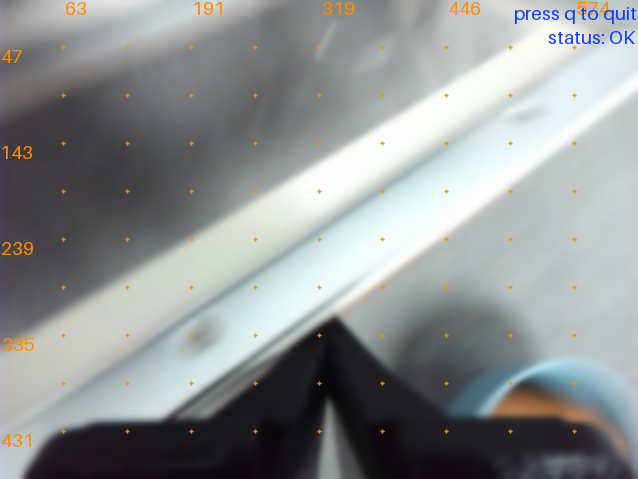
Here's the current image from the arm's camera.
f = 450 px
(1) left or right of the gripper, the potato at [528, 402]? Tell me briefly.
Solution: Right, no doubt.
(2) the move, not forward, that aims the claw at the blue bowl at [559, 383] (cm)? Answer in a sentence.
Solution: I'd say 13.0 cm to the right and 9.5 cm down.
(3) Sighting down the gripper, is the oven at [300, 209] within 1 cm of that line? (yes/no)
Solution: No.
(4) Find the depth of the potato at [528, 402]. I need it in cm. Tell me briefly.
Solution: Maybe 24.8 cm.
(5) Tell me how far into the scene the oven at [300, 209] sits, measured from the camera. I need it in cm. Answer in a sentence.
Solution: It's 14.5 cm away.
